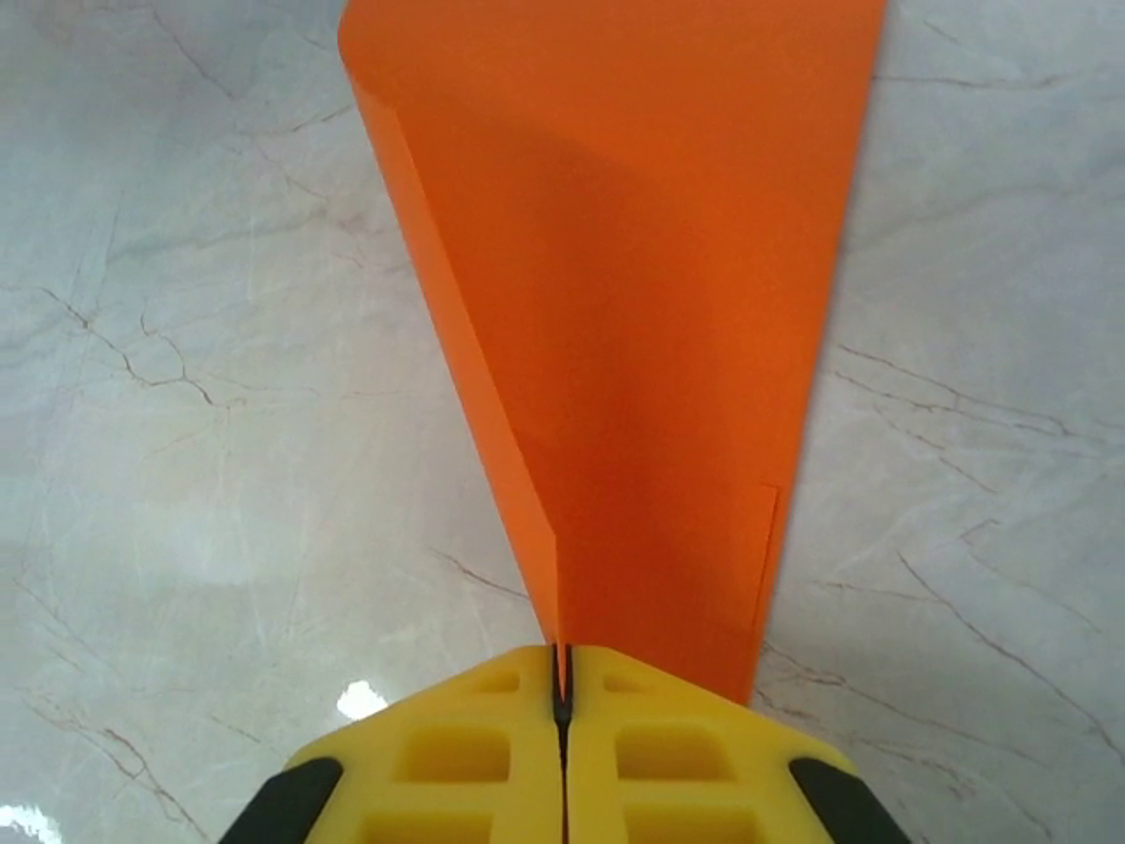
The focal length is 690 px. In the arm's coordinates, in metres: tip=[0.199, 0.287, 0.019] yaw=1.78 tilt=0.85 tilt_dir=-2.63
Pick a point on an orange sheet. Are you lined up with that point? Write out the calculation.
Orange sheet: at (619, 174)
Where the gripper would land if lowered vertically: (588, 683)
Error right in the image ≈ 0.010 m
Error up in the image ≈ 0.084 m
Image right, in the arm's axes = (cos(yaw), sin(yaw)) = (cos(1.78), sin(1.78)) = (-0.208, 0.978)
Image up, in the arm's axes = (-sin(yaw), cos(yaw)) = (-0.978, -0.208)
Move = error right × image right + error up × image up = 0.010 × (-0.208, 0.978) + 0.084 × (-0.978, -0.208) = (-0.084, -0.008) m
Goal = tip + move = (0.199, 0.287) + (-0.084, -0.008) = (0.115, 0.279) m
Length of the move = √((-0.084)² + (-0.008)²) = 0.084 m
Lined up (within 0.02 m)? 0.084 ≥ 0.02, so no
